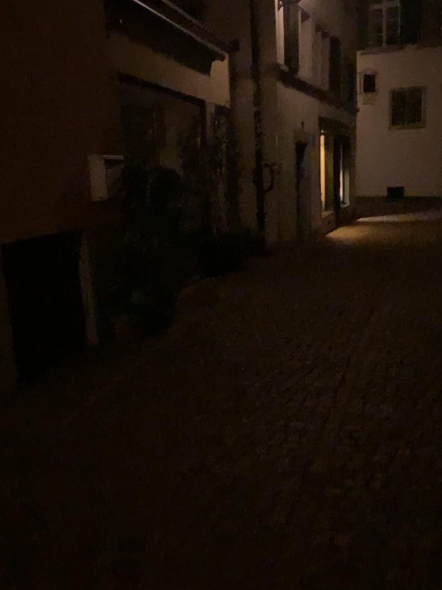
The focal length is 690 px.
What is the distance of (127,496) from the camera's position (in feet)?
10.2

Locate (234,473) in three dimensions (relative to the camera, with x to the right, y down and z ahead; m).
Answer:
(0.07, 0.87, 3.34)

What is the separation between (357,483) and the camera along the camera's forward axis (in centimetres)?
317

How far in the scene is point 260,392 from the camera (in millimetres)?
4523

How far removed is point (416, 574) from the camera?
95.1 inches

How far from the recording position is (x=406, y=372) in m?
4.79

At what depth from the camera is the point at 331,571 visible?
97.4 inches

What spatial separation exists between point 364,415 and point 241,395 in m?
0.84

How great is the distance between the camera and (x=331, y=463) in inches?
134

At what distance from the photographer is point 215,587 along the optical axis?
95.0 inches

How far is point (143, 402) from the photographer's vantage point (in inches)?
173

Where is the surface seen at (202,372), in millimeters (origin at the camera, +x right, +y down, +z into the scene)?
(-136, 566, 4975)

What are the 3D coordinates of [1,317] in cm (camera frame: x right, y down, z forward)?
(-140, 15, 443)
